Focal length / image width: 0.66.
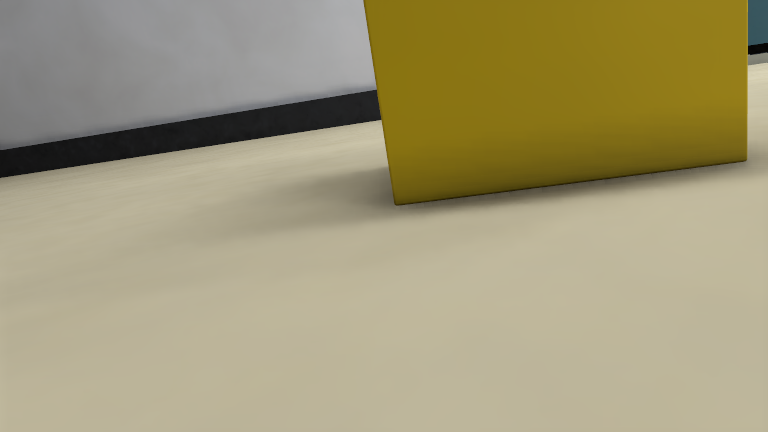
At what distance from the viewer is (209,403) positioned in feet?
0.446

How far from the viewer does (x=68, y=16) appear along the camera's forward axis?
6.459 feet

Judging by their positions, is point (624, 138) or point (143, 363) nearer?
point (143, 363)

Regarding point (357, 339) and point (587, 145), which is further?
point (587, 145)

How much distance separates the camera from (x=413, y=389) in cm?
12.8

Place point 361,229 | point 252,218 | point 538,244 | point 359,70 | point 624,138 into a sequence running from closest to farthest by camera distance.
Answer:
point 538,244 → point 361,229 → point 624,138 → point 252,218 → point 359,70

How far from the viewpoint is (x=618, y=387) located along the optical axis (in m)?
0.116

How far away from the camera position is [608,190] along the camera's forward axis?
0.298 meters

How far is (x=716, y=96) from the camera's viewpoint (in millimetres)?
307

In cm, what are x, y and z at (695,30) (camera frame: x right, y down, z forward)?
(18.2, -10.8, 30.0)

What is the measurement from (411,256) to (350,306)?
0.180 ft

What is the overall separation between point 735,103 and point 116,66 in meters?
2.161

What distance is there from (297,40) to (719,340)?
6.347ft

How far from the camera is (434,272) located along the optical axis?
0.682ft

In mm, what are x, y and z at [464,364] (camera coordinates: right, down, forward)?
(21, 39, 135)

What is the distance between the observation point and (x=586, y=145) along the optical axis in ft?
1.057

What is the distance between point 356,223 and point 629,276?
0.568 ft

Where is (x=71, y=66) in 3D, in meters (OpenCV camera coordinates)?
(-1.226, -0.587, 2.014)

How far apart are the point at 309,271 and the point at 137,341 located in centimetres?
7.7

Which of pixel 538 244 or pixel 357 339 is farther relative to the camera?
pixel 538 244

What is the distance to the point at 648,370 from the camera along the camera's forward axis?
0.394ft

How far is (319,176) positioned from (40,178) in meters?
1.358

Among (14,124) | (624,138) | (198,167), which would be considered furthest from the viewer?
(14,124)
